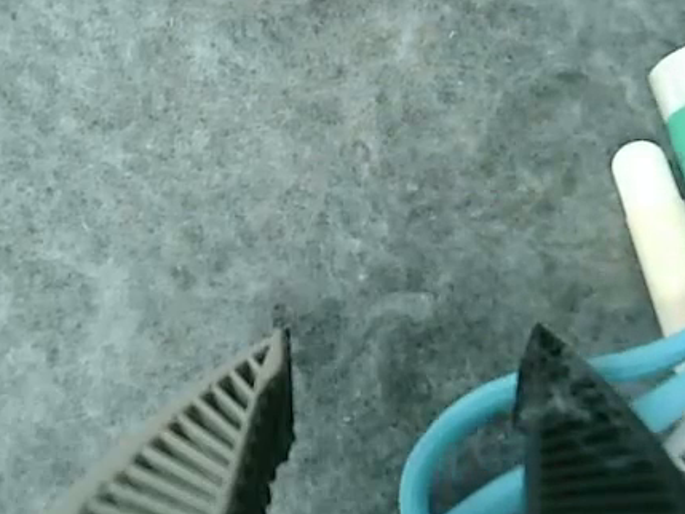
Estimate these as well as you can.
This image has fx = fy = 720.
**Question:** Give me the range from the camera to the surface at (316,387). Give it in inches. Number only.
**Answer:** 5.9

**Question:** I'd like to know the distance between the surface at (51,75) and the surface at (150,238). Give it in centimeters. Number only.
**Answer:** 4.4

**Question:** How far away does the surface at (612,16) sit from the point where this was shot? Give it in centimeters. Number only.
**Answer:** 16.2

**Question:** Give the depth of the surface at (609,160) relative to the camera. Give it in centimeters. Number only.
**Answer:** 15.2

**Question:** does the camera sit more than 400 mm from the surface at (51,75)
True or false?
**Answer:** false

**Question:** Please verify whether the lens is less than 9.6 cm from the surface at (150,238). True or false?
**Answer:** false

